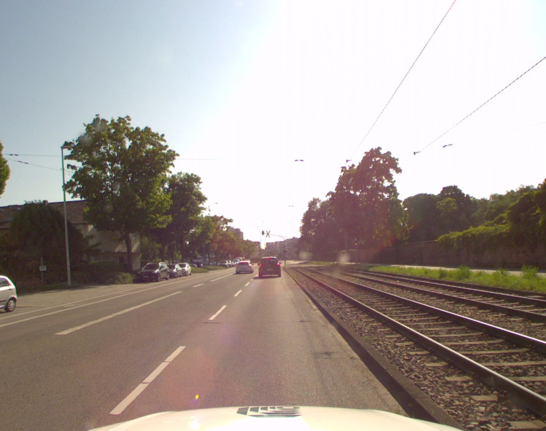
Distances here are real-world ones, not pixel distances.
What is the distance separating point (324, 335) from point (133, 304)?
26.7 feet

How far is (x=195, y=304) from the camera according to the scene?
1240cm

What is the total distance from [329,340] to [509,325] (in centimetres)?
367

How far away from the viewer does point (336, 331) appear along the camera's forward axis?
7.41 metres

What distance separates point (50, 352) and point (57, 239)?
26051 mm

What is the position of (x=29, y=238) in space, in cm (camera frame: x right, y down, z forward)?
(-1824, 174, 2806)

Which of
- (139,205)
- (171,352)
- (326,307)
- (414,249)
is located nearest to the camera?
(171,352)

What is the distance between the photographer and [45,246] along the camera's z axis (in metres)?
28.3

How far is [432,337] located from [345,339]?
1541mm

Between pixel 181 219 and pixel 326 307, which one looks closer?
pixel 326 307

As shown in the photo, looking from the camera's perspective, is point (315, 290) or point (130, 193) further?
point (130, 193)

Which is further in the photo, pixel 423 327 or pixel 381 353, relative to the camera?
pixel 423 327

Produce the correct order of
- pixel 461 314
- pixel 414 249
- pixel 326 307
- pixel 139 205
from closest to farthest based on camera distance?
1. pixel 461 314
2. pixel 326 307
3. pixel 139 205
4. pixel 414 249

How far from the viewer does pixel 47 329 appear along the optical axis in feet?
27.8

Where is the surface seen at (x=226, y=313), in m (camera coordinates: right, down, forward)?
(-1.29, 2.66, 10.24)

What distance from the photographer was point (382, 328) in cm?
753

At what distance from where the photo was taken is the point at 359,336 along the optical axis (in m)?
6.28

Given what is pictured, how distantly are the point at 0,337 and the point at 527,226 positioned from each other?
24.2 meters

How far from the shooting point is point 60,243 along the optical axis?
2840 cm

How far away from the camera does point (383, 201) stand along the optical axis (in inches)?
2082

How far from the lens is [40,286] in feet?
87.5

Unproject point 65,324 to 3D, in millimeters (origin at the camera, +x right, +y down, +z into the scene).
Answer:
(-5149, 2652, 9110)

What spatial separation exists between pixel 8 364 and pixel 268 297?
31.4 ft
